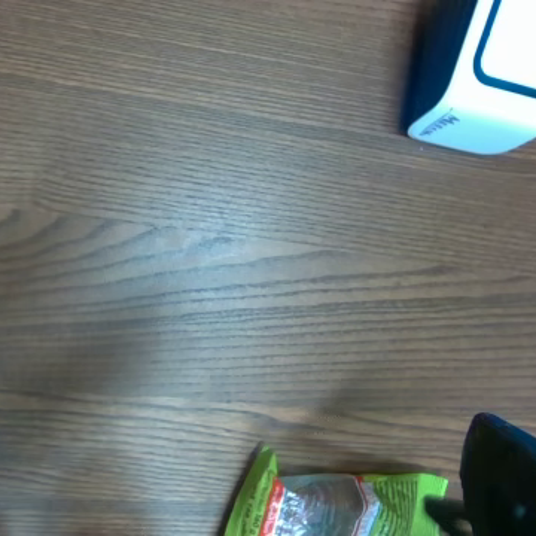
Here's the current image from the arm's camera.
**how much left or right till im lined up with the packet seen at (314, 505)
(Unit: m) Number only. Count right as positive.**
0.086

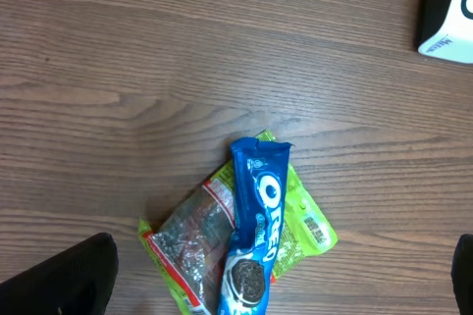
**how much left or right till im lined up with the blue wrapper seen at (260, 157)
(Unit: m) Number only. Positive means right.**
-0.018

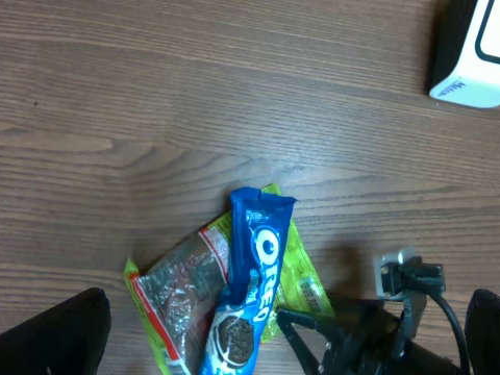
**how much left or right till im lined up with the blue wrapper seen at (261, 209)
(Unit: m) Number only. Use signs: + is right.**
-0.017

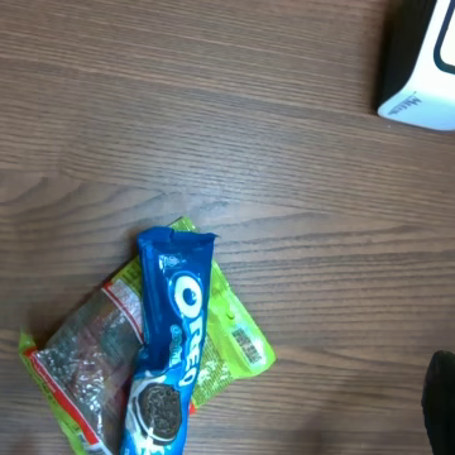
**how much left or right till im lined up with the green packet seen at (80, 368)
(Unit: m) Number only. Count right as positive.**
-0.087

